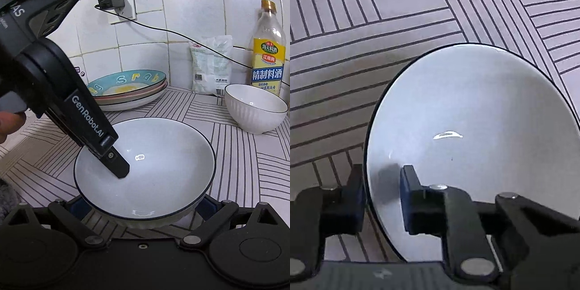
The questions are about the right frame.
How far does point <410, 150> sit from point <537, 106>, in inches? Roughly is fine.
about 3 inches
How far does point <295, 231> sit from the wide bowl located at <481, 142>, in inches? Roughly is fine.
about 5 inches
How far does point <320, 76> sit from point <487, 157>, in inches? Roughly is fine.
about 4 inches
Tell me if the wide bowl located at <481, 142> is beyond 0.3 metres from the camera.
no
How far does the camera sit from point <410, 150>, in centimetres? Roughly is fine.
about 16 centimetres
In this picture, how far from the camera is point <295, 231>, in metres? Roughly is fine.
about 0.07 metres
